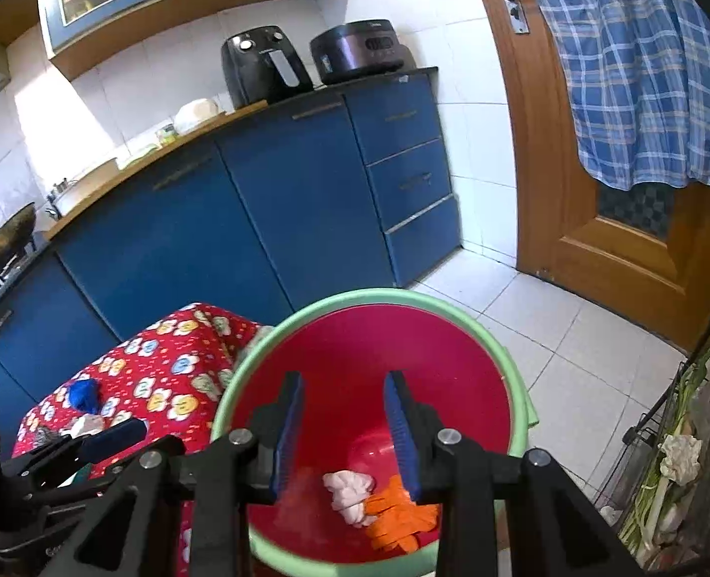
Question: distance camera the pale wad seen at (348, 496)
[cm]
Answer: Approximately 30.9 cm

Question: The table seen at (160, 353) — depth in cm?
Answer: Approximately 37.0 cm

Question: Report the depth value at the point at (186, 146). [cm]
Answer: Approximately 56.6 cm

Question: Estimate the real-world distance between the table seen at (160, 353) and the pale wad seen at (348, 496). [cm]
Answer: Approximately 32.1 cm

